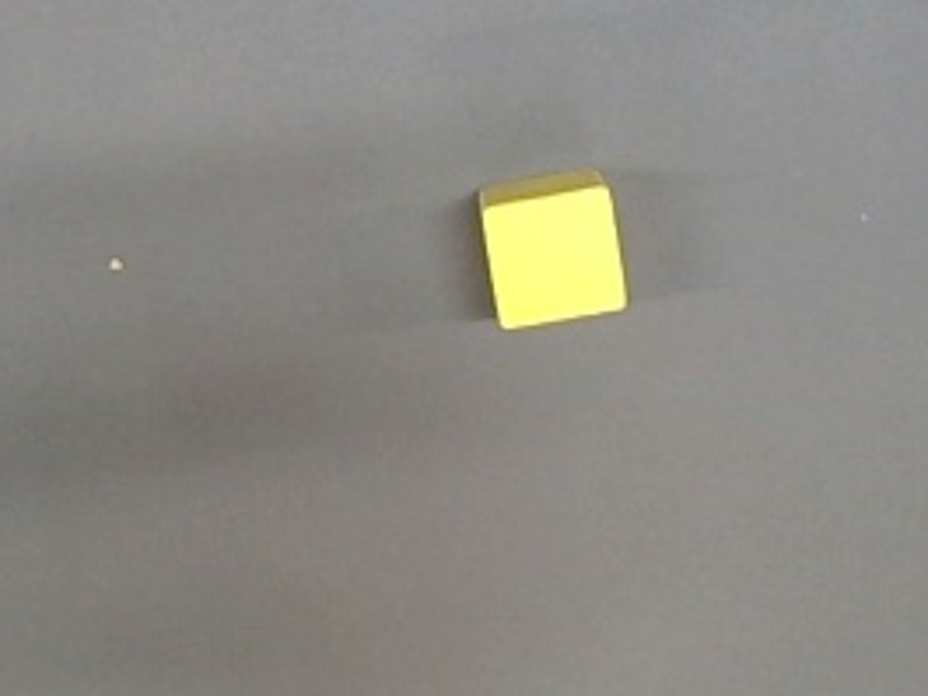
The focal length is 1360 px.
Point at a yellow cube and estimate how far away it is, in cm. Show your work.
Location: (548, 253)
Endpoints: (541, 176), (565, 324)
Apparent size = √((565 - 541)² + (324 - 176)²) = 150 px
Real size ≈ 6.1 cm
Distance from the camera = focal length × real size / apparent size = 1360 × 6.1 / 150 = 55.3 cm
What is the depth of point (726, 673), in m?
0.61
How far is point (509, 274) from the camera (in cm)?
54.4
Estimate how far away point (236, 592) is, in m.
0.61
